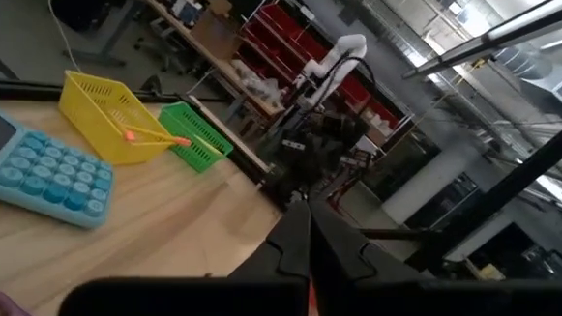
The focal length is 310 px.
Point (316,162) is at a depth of 0.63 metres.
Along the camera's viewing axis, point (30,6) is 2.62 metres out.
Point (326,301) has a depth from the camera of 0.08 metres.
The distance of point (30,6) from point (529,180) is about 3.53 metres.
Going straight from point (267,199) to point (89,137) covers 0.43 metres.
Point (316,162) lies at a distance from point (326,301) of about 0.55 metres.
